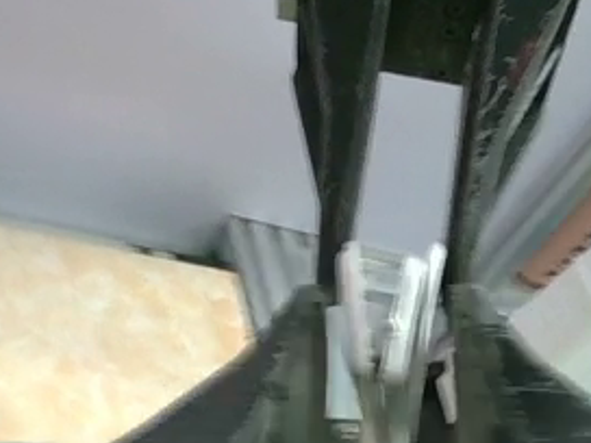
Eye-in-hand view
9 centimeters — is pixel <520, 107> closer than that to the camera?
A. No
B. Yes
A.
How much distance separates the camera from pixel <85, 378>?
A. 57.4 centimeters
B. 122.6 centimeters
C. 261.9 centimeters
A.
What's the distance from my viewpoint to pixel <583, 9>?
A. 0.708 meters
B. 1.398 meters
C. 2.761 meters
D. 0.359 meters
A.
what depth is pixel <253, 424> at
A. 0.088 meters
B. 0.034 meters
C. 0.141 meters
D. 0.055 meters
A.
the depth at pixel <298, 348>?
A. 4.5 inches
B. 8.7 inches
A.
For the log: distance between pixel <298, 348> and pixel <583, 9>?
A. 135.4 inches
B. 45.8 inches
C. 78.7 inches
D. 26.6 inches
D.
